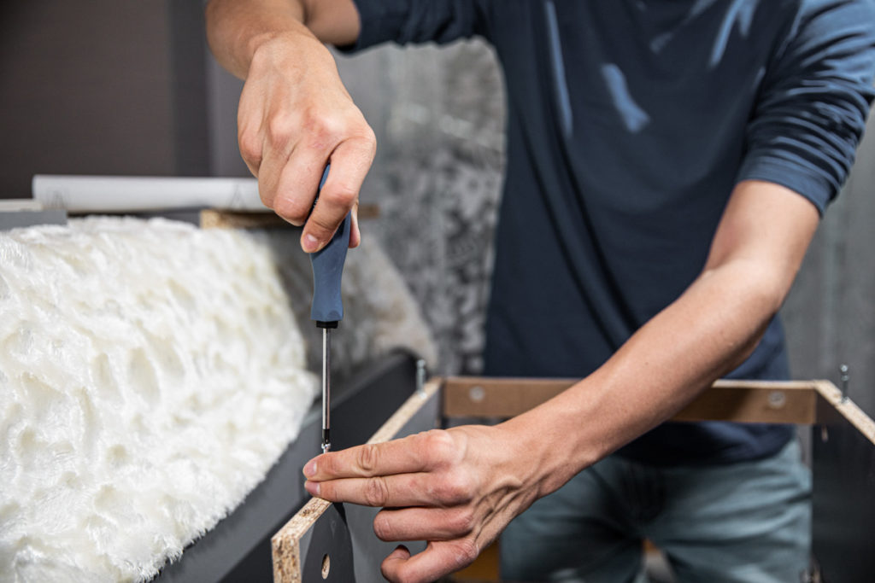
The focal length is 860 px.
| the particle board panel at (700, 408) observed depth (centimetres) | 93.3 |
